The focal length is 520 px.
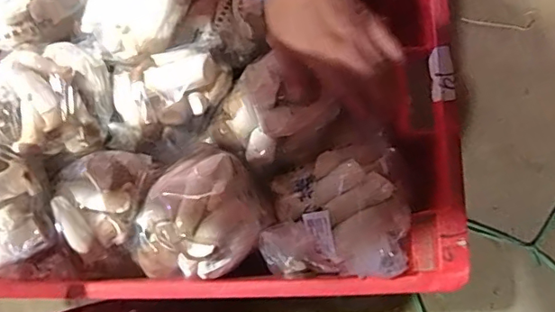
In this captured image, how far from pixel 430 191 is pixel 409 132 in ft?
0.221

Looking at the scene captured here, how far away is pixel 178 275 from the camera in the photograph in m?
0.541

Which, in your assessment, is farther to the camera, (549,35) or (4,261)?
(549,35)

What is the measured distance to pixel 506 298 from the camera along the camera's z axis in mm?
786

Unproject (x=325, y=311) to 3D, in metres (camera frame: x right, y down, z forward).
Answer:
(0.073, 0.236, 0.793)

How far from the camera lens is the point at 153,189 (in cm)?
53.8

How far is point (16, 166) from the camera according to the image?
536mm

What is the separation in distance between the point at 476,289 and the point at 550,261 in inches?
4.81

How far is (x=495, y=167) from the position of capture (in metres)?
0.859

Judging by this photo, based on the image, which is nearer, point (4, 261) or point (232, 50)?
point (4, 261)

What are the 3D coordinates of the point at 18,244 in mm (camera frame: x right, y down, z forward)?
(-263, 90, 531)

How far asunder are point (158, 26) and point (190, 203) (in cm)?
21.8

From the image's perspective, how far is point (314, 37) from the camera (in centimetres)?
46.4

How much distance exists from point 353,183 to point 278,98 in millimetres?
119

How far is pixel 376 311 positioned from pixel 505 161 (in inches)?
12.89

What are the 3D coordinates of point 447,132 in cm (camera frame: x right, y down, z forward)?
(17.4, -2.5, 53.6)

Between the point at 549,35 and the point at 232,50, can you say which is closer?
the point at 232,50

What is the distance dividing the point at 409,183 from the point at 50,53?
41.8 centimetres

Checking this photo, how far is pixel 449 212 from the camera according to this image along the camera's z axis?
518 mm

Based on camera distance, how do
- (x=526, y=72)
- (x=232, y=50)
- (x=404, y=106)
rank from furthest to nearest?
(x=526, y=72), (x=232, y=50), (x=404, y=106)

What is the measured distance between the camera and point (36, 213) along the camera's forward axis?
0.537 m

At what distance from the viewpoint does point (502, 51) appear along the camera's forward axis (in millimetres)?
898

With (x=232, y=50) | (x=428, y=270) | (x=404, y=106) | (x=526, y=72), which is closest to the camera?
(x=428, y=270)
